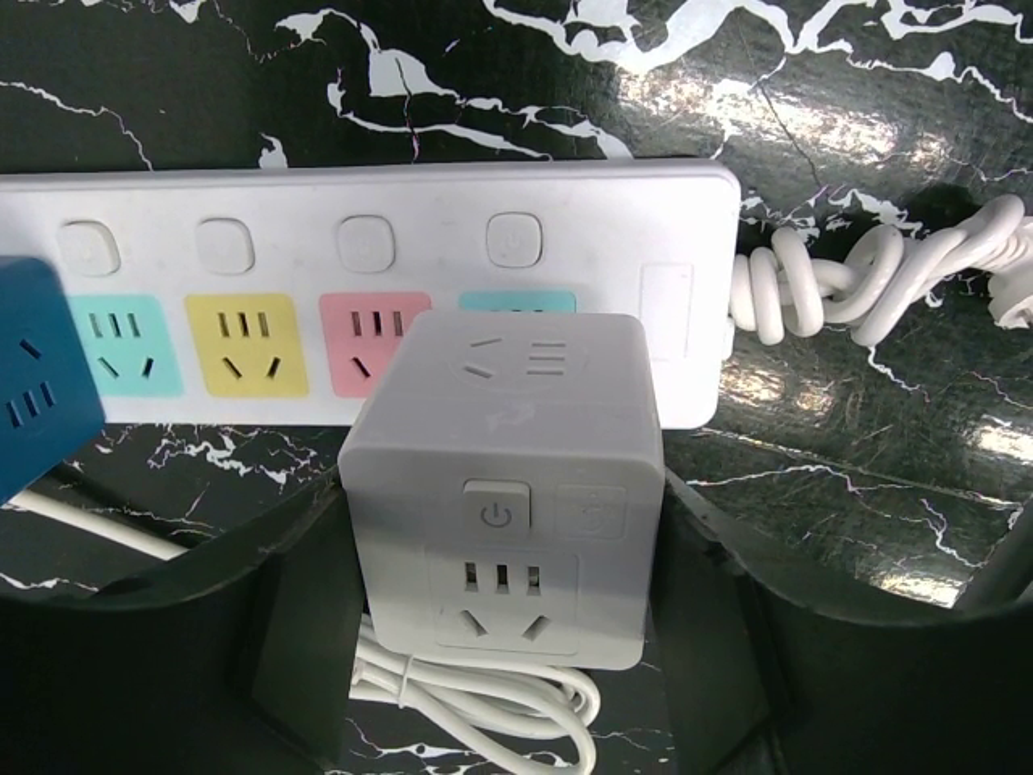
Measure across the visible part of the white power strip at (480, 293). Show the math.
Physical size ≈ 19.8 cm
Endpoints: (66, 293), (728, 293)
Size in the image = 728 - 66 = 662 px
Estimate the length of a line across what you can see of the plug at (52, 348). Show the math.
Physical size ≈ 5.8 cm
Endpoints: (52, 270), (52, 465)
Size in the image = 465 - 270 = 195 px
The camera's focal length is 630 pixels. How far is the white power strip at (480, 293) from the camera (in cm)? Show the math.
Depth = focal length · physical size / size in the image = 630 · 19.8 / 662 = 18.8 cm
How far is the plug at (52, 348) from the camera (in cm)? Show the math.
Depth = focal length · physical size / size in the image = 630 · 5.8 / 195 = 18.7 cm
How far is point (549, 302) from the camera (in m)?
0.182
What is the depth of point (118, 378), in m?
0.201
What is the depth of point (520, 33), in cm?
17.9
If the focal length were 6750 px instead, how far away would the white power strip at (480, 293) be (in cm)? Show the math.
Depth = focal length · physical size / size in the image = 6750 · 19.8 / 662 = 201.9 cm
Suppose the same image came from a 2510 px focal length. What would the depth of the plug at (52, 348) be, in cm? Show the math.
Depth = focal length · physical size / size in the image = 2510 · 5.8 / 195 = 74.7 cm
